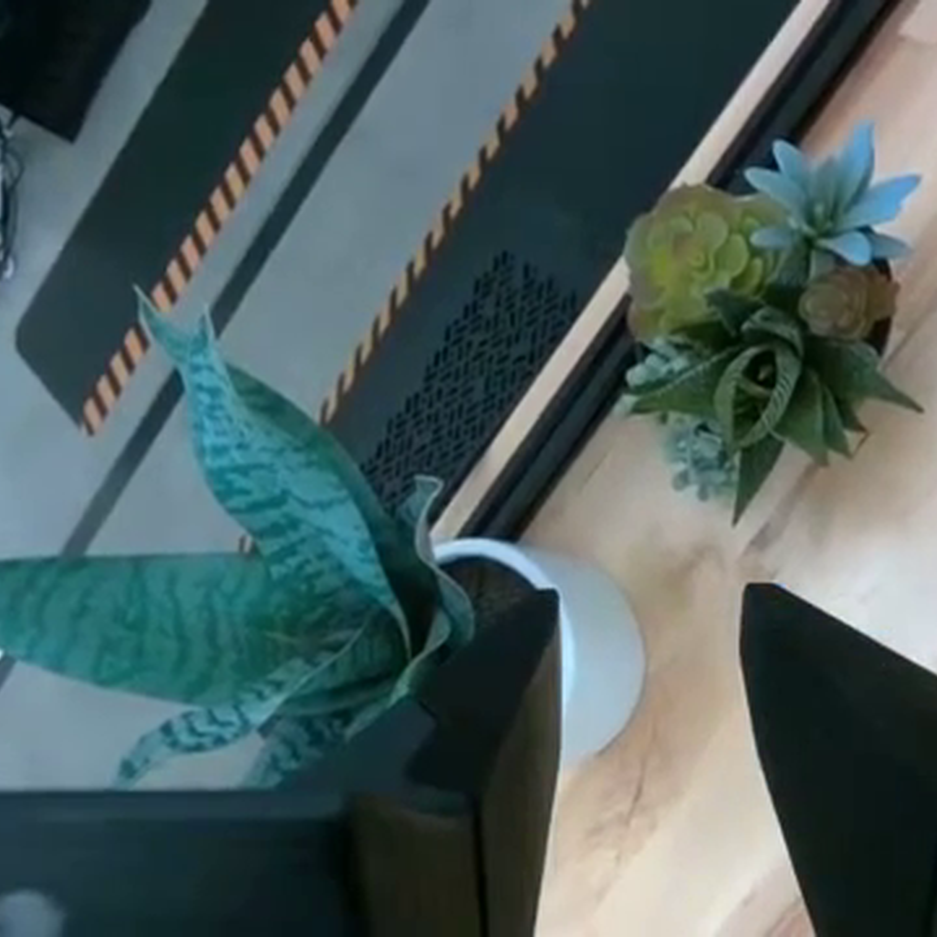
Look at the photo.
would 30 centimetres of forward travel leave the gripper short of the white pot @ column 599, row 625
1. No
2. Yes
1
Estimate the left/right move needed to align the gripper with the small succulent @ column 693, row 256.
1. 4 centimetres to the left
2. 4 centimetres to the right
2
Up or down in the image to point at the small succulent @ column 693, row 256?
1. down
2. up
2
Sideways and up-down adjustment to point the claw at the tall striped plant @ column 287, row 636?
1. 11 centimetres to the right, 10 centimetres down
2. 11 centimetres to the left, 10 centimetres down
3. 11 centimetres to the left, 10 centimetres up
4. 11 centimetres to the right, 10 centimetres up
2
Give the depth of the small succulent @ column 693, row 256 relative to the camera.
1. 32 centimetres
2. 45 centimetres
1
